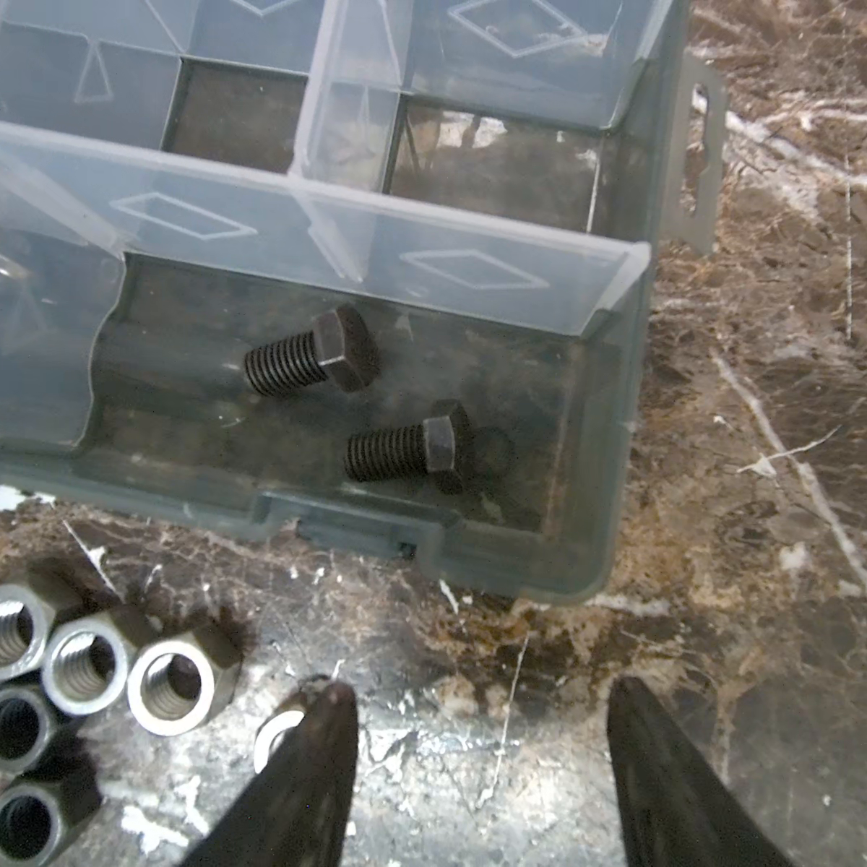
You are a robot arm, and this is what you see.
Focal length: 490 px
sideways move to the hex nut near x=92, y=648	11.3 cm left
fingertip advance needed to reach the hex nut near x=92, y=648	3.9 cm
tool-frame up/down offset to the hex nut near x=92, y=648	3.0 cm down
